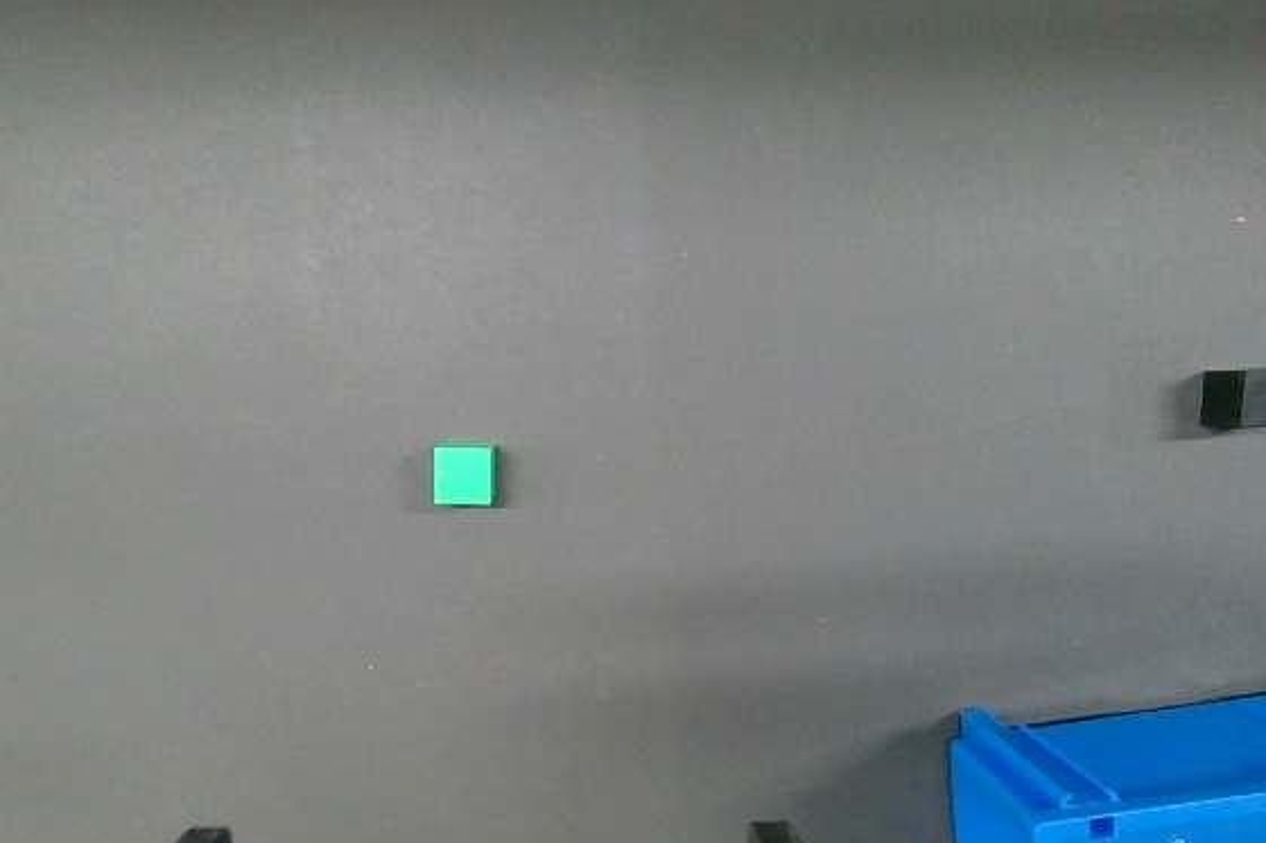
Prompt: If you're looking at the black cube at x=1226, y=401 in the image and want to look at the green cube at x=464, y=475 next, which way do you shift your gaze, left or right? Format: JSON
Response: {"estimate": "left"}

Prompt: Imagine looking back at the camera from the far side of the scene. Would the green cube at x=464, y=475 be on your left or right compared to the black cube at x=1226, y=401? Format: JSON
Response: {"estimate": "right"}

